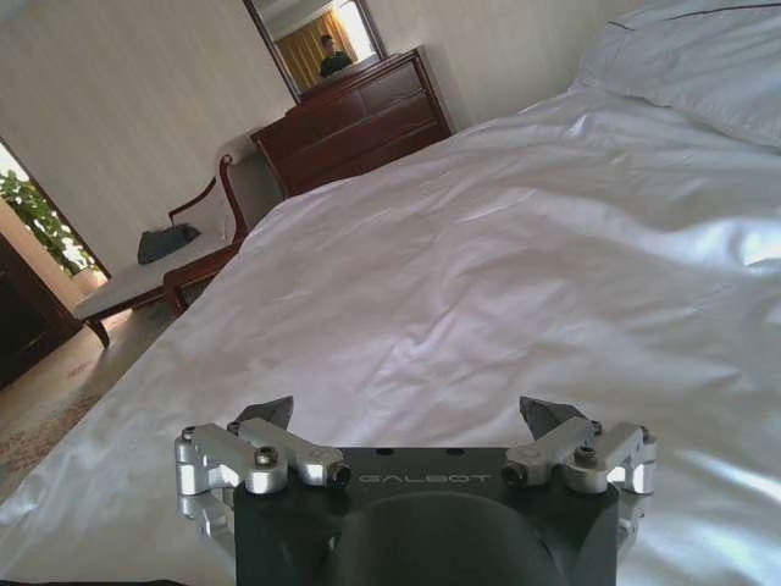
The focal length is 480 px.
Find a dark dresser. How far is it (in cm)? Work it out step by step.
Location: (360, 122)
Opposite edges: (267, 160), (434, 90)
Apparent size = √((434 - 267)² + (160 - 90)²) = 181 px
Actual size ≈ 113.9 cm
Depth = focal length · actual size / apparent size = 480 · 113.9 / 181 = 302.1 cm
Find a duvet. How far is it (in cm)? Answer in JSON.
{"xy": [488, 244], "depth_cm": 65.6}
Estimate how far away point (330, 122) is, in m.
2.927
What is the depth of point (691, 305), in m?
0.410
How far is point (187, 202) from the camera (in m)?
3.842
